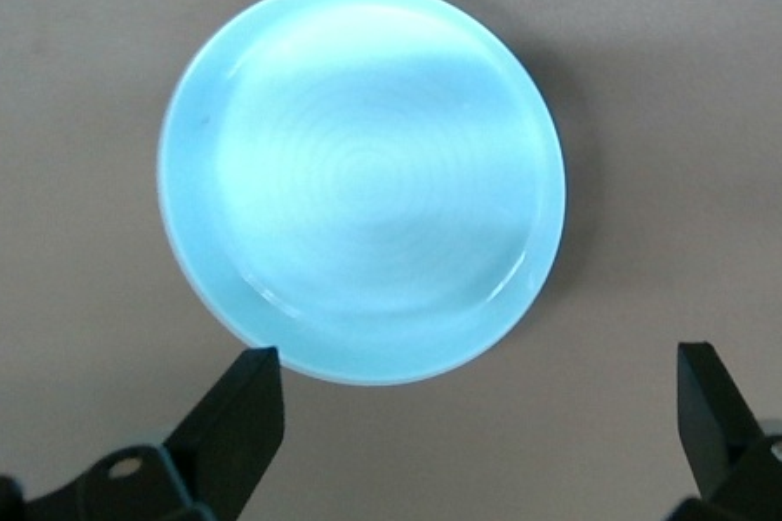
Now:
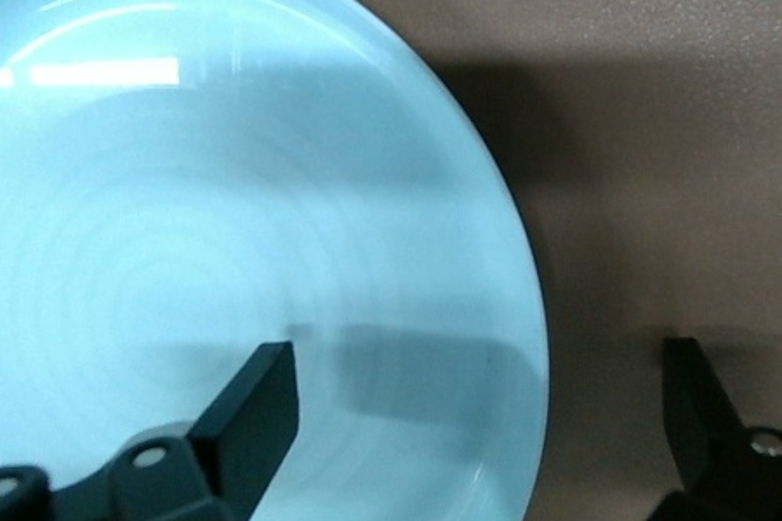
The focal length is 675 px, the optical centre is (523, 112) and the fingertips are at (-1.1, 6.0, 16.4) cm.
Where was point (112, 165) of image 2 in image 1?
[332, 101]
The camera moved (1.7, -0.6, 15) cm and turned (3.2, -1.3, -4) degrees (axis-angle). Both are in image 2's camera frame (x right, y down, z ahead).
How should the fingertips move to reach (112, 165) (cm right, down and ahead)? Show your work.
Match in image 1: (332, 101)
Lens distortion: small
Corrected for the turn = (332, 101) rotated by (-3.2, 1.3, 4) degrees = (348, 126)
Shift in x = 348 - 112 = 236 px
Pixels from centre = 348 - 523 = -175 px
Depth = (focal length * move right - pixels from centre * move ahead) / shift = (675 * 1.7 - (-175) * 15) / 236 = (1147.5 - (-2625)) / 236 = 3772.5 / 236 = 16.0 cm
Right of the camera: about -9.9 cm
Down from the camera: about 1.3 cm
From the fingertips = (right, down, depth) - fingertips = (-9.9, 1.3, 16.0) - (-1.1, 6.0, 16.4) = (-8.8, -4.7, -0.4) cm
Between the fingers? no
